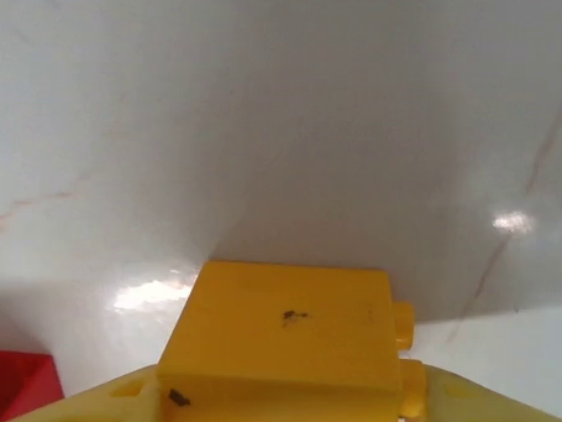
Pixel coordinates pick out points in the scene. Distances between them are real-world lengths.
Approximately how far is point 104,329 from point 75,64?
0.06 meters

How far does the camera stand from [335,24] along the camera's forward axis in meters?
0.08

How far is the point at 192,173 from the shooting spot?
0.09m

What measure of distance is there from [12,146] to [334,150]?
63mm

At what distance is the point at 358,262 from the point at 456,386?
30 millimetres

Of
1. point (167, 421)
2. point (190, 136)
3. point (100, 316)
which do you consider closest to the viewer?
point (167, 421)

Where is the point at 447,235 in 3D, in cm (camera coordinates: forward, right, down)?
(9.4, 3.2, 0.5)

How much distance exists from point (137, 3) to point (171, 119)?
2.0cm

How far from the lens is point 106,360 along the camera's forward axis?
4.72 inches

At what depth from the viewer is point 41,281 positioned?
0.11 meters

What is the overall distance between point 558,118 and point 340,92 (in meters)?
0.04

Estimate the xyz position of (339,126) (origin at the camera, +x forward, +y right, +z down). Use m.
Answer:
(0.087, 0.010, -0.015)

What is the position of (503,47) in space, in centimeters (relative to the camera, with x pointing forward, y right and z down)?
(7.8, 3.6, -2.6)

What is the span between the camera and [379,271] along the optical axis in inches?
3.87

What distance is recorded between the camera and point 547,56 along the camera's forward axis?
0.254ft

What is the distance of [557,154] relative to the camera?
3.31 inches

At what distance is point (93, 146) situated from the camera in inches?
3.70

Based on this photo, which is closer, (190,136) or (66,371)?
(190,136)

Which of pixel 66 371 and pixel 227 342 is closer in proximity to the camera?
pixel 227 342

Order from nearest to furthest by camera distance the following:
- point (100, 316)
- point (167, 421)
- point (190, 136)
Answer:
point (167, 421) < point (190, 136) < point (100, 316)

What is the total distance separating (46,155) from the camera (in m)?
0.10

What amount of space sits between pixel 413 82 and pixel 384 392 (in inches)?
1.98
